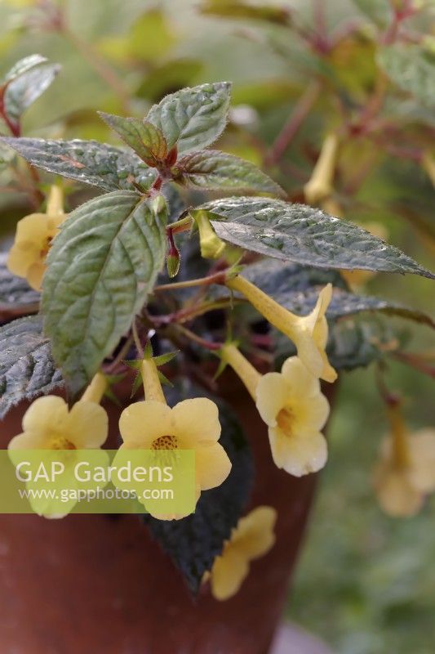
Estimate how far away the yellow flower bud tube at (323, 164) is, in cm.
69.1
